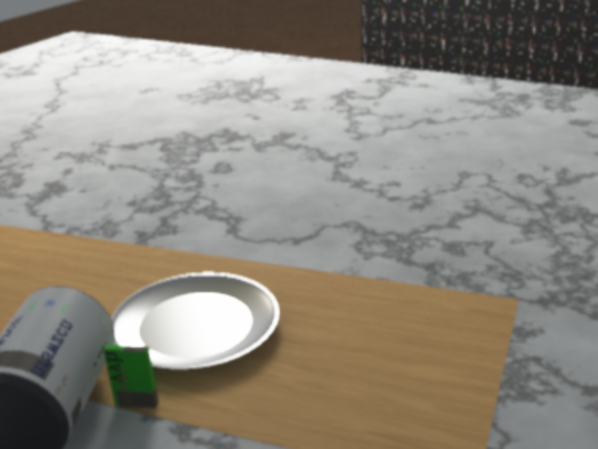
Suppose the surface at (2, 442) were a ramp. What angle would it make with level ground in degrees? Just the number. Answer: 90
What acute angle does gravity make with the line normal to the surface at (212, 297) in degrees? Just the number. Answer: 3
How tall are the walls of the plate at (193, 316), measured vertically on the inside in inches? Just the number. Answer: 0.3
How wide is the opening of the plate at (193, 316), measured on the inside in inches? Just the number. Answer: 5.3
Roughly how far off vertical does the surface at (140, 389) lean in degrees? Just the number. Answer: 0
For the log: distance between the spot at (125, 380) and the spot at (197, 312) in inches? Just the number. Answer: 4.9
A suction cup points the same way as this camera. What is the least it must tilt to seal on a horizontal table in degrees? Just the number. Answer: 63
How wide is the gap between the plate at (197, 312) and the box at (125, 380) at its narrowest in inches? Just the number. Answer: 1.1
